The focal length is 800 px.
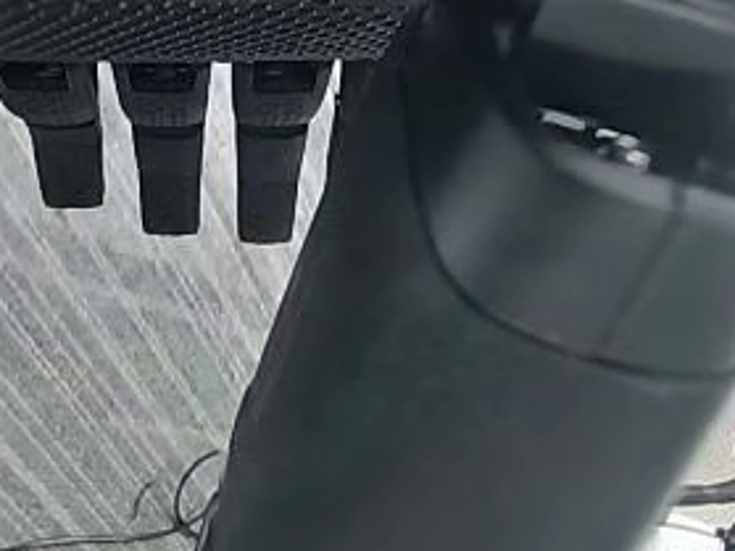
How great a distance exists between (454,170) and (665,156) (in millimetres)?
15

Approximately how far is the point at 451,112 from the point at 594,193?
11mm

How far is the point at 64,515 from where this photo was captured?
34.55 inches

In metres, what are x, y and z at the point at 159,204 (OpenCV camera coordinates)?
(-0.050, -0.017, 0.186)

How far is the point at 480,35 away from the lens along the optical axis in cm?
5.9

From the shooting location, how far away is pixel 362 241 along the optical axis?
0.206 ft

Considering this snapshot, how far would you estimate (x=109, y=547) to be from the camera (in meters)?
0.939

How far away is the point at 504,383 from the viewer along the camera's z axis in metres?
0.063

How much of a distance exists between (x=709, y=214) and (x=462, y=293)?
0.055 feet

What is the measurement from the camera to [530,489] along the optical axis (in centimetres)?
6.8

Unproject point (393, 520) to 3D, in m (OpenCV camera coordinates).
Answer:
(0.002, 0.020, 0.071)

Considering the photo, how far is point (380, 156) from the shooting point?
61 mm

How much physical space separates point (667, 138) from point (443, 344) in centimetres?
2.2

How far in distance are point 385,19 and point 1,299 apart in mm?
762

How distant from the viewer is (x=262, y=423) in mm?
76

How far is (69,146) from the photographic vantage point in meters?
0.148

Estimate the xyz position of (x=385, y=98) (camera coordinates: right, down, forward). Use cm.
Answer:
(0.1, -1.4, 6.2)
